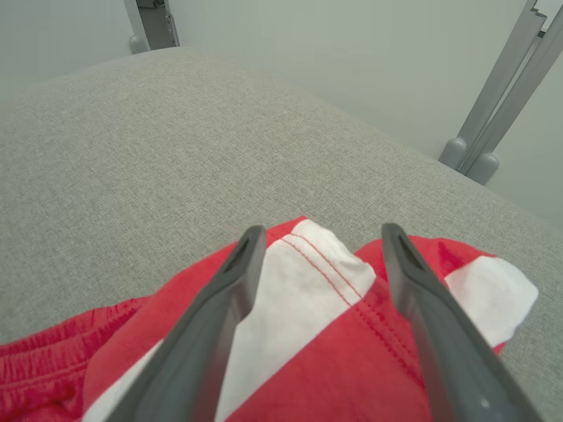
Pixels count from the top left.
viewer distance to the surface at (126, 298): 190 millimeters
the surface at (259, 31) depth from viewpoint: 745 millimeters
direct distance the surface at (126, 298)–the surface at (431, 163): 300 millimeters
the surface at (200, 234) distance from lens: 219 millimeters
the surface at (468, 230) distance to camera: 227 millimeters
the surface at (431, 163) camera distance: 298 millimeters
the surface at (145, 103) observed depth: 340 millimeters
